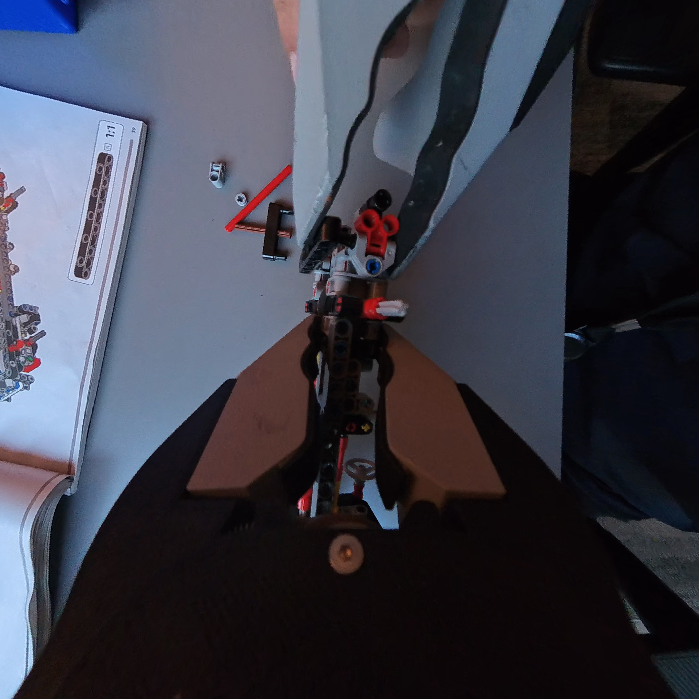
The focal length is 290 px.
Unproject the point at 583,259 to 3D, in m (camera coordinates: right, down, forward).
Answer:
(0.199, -0.077, 0.249)

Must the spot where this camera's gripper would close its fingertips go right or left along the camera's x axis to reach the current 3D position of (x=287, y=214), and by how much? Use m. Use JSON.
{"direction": "left", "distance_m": 0.044}

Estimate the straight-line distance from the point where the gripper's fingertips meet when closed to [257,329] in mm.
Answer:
91

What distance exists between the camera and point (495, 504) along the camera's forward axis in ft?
0.20

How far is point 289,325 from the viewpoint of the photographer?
215mm

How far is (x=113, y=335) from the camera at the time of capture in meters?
0.21

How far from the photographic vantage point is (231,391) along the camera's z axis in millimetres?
90

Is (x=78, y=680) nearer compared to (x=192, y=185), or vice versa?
(x=78, y=680)

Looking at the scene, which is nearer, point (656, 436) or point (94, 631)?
point (94, 631)

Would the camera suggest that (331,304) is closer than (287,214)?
Yes

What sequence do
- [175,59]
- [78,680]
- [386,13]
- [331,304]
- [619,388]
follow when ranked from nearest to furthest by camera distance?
[78,680] < [386,13] < [331,304] < [175,59] < [619,388]

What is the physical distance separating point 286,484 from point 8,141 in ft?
1.02

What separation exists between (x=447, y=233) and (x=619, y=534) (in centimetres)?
129.5

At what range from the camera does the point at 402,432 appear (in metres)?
0.08

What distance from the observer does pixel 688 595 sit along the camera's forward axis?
3.133 ft

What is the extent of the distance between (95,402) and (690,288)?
413mm

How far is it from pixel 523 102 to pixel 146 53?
0.833 ft

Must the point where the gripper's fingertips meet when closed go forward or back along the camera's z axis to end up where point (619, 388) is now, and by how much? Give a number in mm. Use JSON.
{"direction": "forward", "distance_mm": 75}

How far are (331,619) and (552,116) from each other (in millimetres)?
298

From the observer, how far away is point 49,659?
0.04 metres

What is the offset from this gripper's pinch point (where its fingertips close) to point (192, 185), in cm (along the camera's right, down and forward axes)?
(-11.1, -10.1, 5.6)

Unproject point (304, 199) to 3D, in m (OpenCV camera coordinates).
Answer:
(-0.015, -0.048, 0.094)

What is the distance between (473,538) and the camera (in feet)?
0.17

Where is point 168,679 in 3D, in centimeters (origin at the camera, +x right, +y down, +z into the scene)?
(-2.3, 4.3, 3.8)

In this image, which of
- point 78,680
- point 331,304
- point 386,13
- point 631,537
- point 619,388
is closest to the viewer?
point 78,680

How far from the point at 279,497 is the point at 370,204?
10.0cm

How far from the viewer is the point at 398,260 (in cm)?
11.5
